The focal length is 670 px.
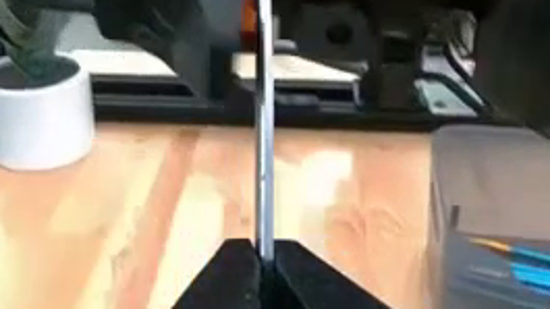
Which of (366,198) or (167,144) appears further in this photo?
(167,144)

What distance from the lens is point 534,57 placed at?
0.127 meters

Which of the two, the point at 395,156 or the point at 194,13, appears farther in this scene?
the point at 395,156

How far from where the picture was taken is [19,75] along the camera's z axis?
1.827 feet

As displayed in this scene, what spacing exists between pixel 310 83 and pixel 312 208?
7.43 inches

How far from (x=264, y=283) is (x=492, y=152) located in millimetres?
395

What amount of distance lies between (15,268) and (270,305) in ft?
1.314

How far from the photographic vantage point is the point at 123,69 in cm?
70.4

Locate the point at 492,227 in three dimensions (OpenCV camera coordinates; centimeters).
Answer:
(14.8, 5.0, 48.5)

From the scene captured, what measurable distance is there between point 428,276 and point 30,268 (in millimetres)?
267

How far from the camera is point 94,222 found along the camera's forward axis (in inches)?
19.45

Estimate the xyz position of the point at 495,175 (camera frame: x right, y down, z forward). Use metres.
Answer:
(0.143, 0.014, 0.465)

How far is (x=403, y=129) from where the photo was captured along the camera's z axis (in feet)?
2.088

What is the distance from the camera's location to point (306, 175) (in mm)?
565

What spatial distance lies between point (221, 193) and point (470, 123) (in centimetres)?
23.7

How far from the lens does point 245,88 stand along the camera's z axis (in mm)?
632

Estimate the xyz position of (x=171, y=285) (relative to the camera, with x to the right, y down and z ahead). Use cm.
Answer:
(-6.9, 8.6, 43.7)

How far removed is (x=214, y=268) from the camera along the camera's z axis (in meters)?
0.092

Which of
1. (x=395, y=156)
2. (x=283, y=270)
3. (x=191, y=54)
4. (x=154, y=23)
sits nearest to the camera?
(x=283, y=270)

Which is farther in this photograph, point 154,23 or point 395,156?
point 395,156

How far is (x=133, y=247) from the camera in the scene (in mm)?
471

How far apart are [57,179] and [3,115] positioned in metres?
0.070

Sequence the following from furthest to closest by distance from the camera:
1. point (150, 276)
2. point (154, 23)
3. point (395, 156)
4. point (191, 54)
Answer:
1. point (395, 156)
2. point (150, 276)
3. point (154, 23)
4. point (191, 54)
